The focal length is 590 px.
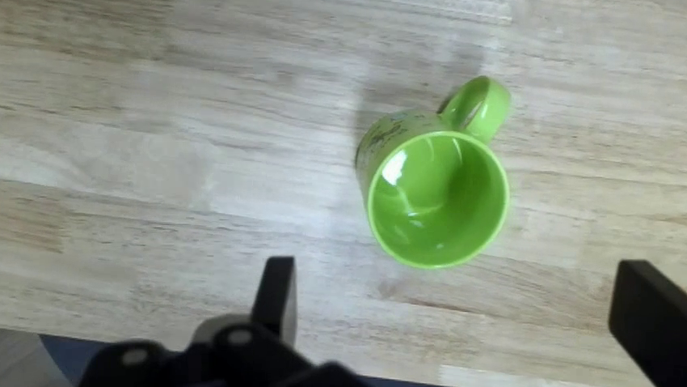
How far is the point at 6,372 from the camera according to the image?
1.235 meters

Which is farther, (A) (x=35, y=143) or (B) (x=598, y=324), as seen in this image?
(B) (x=598, y=324)

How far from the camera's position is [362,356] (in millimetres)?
487

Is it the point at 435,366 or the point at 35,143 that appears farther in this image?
the point at 435,366

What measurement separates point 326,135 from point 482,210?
0.412 ft

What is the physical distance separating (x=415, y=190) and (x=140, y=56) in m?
0.216

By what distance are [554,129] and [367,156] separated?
15.2 cm

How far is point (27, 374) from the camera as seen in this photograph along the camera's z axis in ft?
4.071

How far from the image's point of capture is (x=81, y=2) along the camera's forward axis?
1.308 ft

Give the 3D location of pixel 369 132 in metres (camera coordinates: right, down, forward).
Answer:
(0.019, -0.043, 0.424)

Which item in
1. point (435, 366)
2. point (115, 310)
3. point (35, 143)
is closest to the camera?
point (35, 143)

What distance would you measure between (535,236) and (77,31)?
365mm

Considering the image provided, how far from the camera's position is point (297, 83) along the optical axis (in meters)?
0.421

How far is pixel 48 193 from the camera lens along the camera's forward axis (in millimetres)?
433

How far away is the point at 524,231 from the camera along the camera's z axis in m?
0.462

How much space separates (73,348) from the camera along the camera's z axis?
690 mm

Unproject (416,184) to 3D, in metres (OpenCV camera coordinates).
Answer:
(0.054, -0.006, 0.437)
